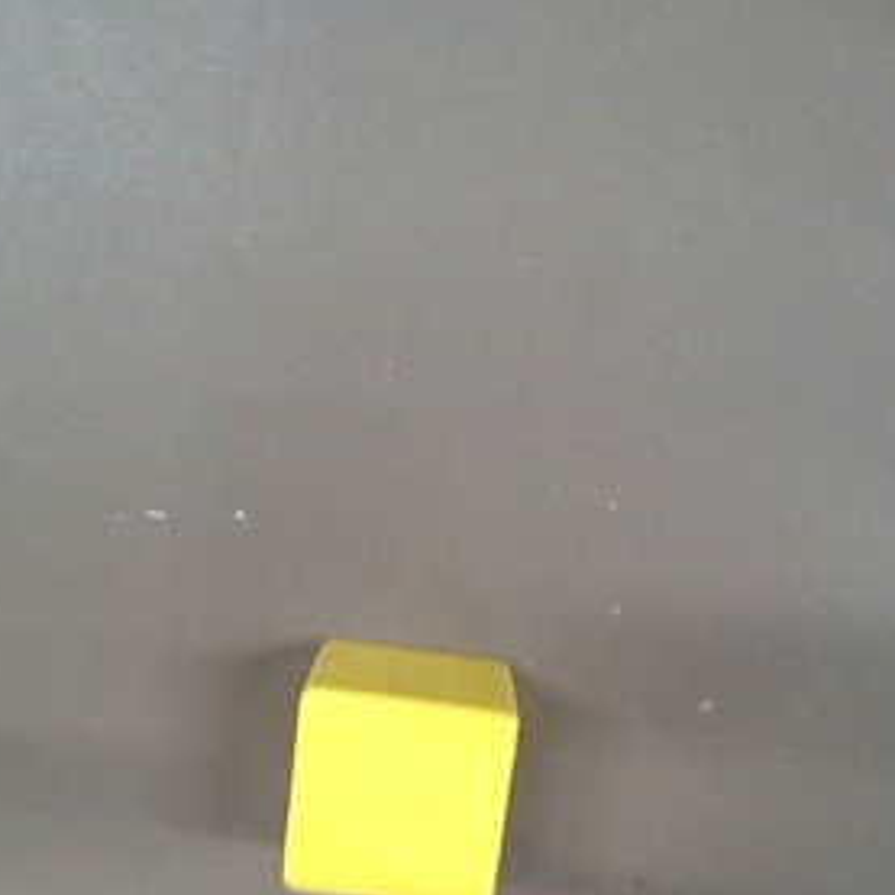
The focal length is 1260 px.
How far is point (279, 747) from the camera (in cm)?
33.4
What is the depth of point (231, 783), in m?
0.336
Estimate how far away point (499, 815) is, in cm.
28.9
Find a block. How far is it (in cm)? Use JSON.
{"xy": [405, 777], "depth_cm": 28.8}
